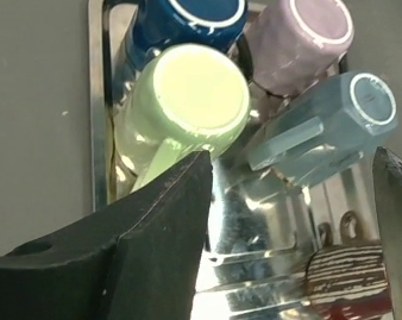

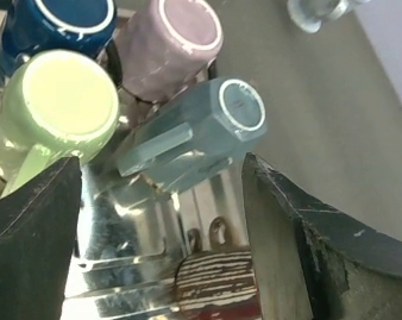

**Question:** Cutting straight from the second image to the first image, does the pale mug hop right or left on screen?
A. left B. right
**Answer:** B.

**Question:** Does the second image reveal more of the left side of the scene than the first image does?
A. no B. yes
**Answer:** A.

